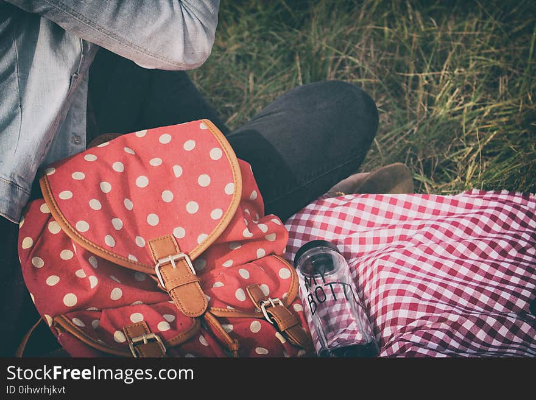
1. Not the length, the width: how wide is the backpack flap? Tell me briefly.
Best guess: 22.3 centimetres.
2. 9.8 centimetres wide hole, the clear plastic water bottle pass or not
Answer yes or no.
yes
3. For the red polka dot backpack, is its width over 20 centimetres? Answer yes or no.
yes
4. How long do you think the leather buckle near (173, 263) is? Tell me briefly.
Best guess, 4.1 centimetres.
